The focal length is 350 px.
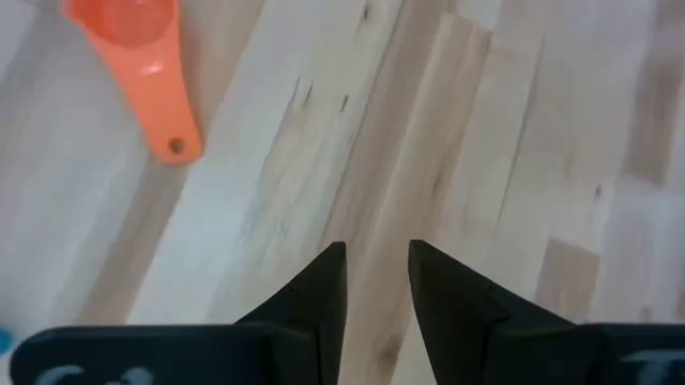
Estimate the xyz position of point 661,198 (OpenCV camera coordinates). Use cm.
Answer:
(26.1, 0.2, 28.3)

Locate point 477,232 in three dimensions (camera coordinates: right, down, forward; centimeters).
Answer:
(9.8, 2.7, 25.7)

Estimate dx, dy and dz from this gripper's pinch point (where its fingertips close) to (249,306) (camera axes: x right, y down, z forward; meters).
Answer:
(-0.073, 0.054, 0.119)

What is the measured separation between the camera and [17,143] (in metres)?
0.221

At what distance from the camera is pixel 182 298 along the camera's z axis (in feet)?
0.731

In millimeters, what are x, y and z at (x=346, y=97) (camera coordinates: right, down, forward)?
(0, -73, 257)

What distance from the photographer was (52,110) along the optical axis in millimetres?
226

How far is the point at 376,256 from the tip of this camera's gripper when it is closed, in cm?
13.7

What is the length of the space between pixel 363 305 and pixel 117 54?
22.4 cm

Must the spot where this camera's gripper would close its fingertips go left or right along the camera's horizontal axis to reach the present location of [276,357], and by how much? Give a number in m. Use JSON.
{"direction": "left", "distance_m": 0.017}

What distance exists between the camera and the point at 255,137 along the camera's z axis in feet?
0.799

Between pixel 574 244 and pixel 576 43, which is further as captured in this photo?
pixel 576 43

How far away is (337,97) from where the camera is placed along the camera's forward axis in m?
0.256

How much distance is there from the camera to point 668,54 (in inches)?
11.98

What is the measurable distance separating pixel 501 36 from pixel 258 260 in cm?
26.0

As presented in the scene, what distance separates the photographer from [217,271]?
8.98 inches

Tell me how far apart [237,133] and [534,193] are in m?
0.228

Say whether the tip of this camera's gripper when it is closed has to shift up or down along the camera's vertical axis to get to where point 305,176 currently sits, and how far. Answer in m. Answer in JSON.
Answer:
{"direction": "up", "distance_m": 0.033}

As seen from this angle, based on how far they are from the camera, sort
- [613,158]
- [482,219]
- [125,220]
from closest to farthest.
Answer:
[125,220] → [482,219] → [613,158]

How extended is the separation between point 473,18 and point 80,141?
30.5cm

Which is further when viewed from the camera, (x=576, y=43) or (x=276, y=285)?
(x=576, y=43)

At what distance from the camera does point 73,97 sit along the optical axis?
0.229 meters

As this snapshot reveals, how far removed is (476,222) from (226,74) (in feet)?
0.697

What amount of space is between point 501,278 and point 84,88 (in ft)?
1.055

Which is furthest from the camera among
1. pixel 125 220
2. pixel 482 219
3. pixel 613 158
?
pixel 613 158

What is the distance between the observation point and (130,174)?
8.99 inches

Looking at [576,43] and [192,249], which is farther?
[576,43]
